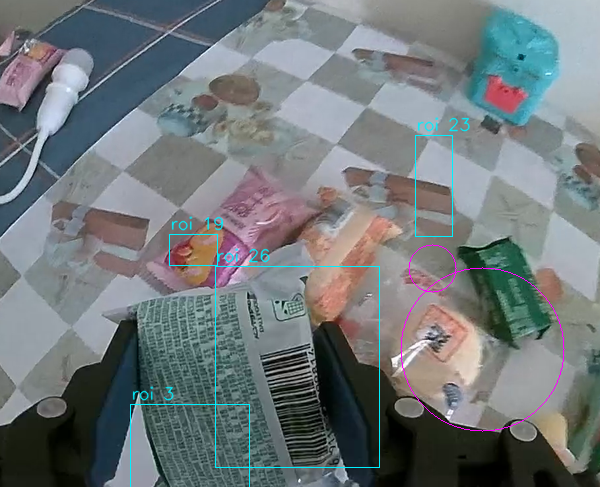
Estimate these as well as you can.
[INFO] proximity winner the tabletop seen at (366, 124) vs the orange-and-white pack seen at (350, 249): The orange-and-white pack
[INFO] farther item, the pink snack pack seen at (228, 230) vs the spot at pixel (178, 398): The pink snack pack seen at (228, 230)
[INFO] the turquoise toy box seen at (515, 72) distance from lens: 0.31 m
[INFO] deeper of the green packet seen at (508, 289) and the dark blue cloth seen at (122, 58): The dark blue cloth
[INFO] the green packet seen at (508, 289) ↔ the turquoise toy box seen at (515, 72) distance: 0.20 m
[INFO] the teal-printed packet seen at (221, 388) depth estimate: 0.10 m
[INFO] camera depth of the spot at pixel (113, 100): 0.36 m
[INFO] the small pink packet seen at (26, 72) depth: 0.34 m
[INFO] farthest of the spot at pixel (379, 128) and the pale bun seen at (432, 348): The spot at pixel (379, 128)
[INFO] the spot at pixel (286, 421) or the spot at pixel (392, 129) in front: The spot at pixel (286, 421)
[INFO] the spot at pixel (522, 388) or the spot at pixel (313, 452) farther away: The spot at pixel (522, 388)
